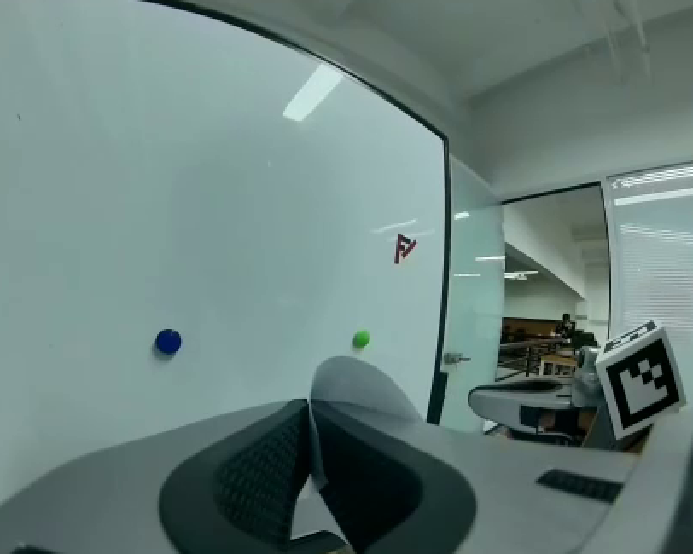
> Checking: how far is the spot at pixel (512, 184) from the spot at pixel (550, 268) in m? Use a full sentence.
The estimated distance from the spot at pixel (550, 268) to the spot at pixel (512, 184) is 1.12 metres.
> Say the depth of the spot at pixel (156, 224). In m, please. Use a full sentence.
The spot at pixel (156, 224) has a depth from the camera of 0.25 metres.
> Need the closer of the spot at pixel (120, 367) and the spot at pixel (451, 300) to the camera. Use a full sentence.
Of the two, the spot at pixel (120, 367) and the spot at pixel (451, 300), the one nearest the camera is the spot at pixel (120, 367).
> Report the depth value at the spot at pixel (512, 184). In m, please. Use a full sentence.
Relative to the camera, the spot at pixel (512, 184) sits at a depth of 2.19 metres.
